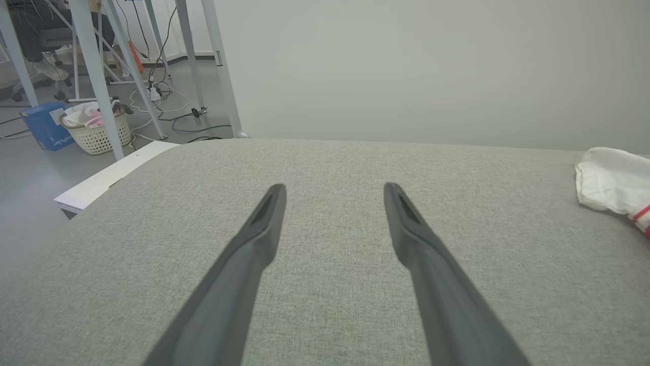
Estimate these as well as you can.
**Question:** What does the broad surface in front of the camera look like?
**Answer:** It is a flat, grey surface with a woven, fabric-like texture.

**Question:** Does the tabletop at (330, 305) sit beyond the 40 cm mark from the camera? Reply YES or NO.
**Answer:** NO

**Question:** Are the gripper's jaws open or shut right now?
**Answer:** They are open.

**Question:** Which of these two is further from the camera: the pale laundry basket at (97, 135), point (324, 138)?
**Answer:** the pale laundry basket at (97, 135)

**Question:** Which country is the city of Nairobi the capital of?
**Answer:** Kenya

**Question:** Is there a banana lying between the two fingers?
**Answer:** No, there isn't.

